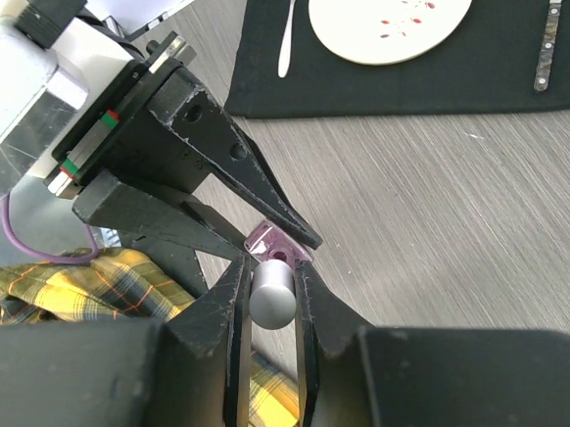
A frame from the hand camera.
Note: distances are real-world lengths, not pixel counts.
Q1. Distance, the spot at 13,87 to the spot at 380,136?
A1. ~43.2 cm.

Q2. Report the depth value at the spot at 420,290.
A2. ~42.0 cm.

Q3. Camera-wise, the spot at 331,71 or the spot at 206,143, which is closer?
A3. The spot at 206,143.

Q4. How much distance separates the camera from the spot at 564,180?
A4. ~40.5 cm.

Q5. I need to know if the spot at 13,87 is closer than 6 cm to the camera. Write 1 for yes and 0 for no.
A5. 0

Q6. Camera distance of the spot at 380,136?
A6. ~47.5 cm.

